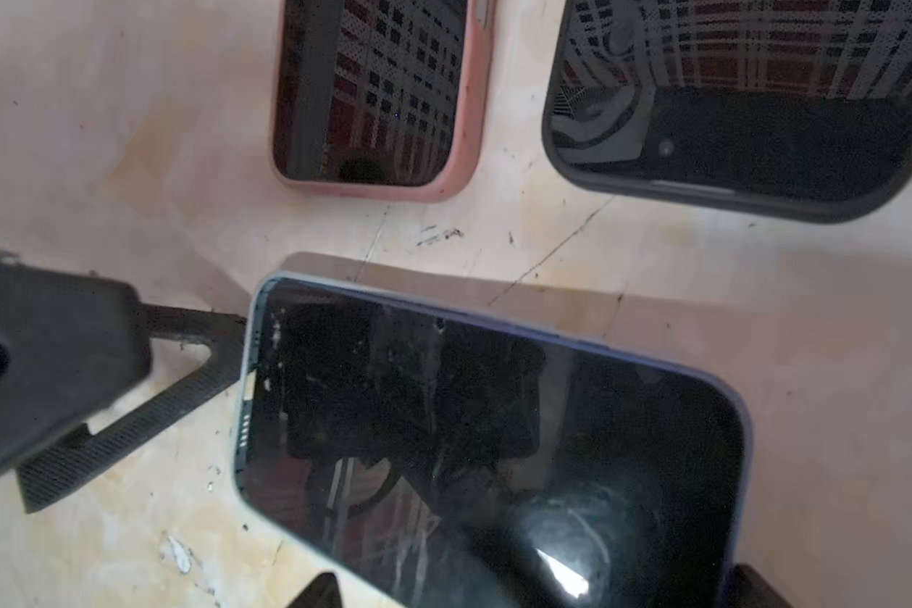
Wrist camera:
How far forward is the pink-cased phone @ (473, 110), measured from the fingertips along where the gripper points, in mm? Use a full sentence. In the gripper's forward direction, the gap from the tips to the pink-cased phone @ (473, 110) measures 76 millimetres.
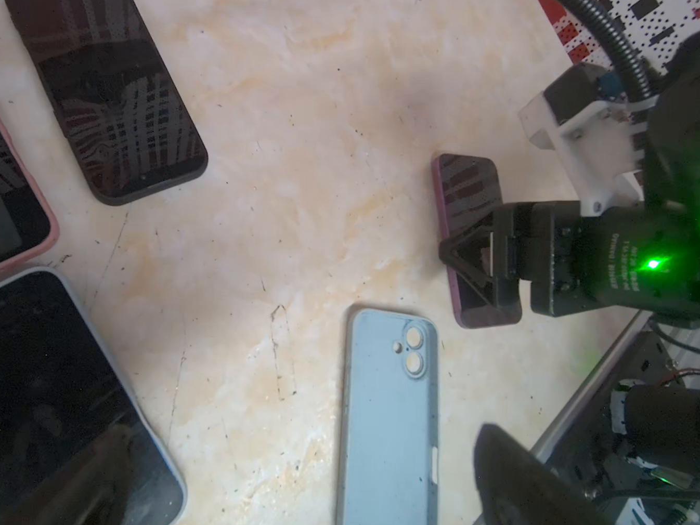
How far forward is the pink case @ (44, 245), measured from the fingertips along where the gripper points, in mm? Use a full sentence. In the gripper's forward direction, the gap from the tips to the pink case @ (44, 245) measures 116 millimetres.
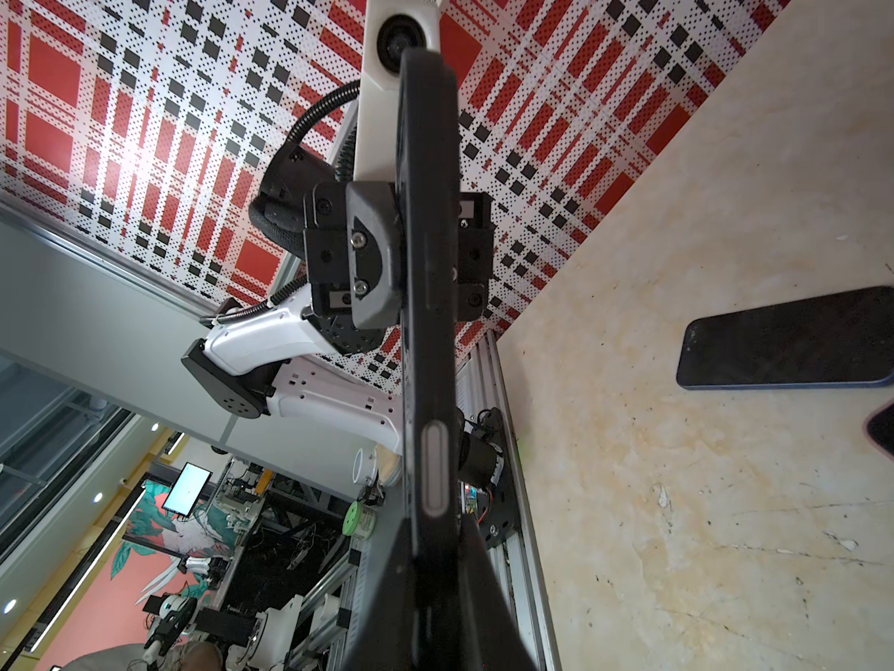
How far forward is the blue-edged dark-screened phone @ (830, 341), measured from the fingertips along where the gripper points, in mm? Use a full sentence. In the gripper's forward direction, the gap from the tips to the blue-edged dark-screened phone @ (830, 341) measures 177 millimetres.
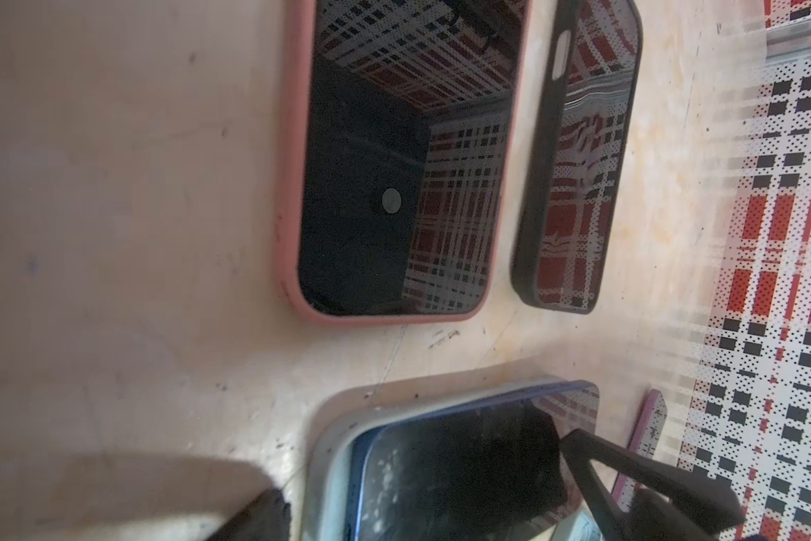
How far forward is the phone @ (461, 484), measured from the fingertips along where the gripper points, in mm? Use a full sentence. In the gripper's forward direction, the gap from the tips to the phone @ (461, 484) measures 31 millimetres.
